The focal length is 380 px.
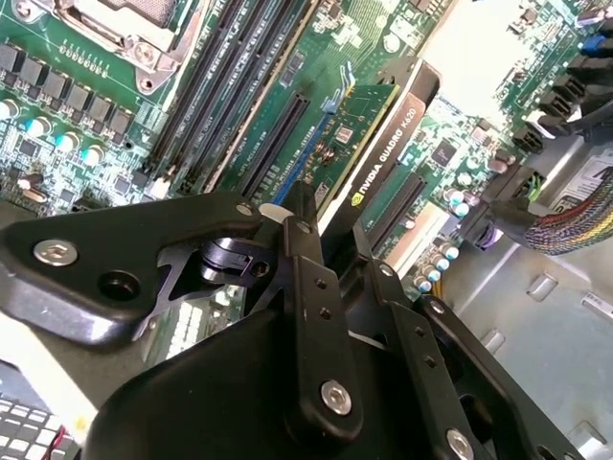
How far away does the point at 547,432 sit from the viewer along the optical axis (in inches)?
3.23

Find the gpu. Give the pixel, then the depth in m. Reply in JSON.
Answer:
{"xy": [376, 145], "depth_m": 0.124}

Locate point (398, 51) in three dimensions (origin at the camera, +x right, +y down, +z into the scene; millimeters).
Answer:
(48, -92, 195)

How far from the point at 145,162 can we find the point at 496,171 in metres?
0.195

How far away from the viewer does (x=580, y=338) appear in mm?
163

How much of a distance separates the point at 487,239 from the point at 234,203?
15.4cm

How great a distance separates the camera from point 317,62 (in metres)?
0.191

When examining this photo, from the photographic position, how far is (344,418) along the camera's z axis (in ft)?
0.197

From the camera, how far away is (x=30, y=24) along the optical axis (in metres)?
0.168

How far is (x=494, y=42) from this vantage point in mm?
196

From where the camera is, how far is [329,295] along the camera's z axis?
3.49 inches

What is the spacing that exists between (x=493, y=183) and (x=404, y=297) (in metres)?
0.139

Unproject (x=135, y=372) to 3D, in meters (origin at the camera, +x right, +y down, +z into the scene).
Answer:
(-0.029, 0.024, 0.063)

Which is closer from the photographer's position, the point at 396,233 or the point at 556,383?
the point at 556,383

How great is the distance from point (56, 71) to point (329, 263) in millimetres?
155

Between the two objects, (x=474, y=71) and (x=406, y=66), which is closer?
(x=406, y=66)

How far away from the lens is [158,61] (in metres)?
0.178
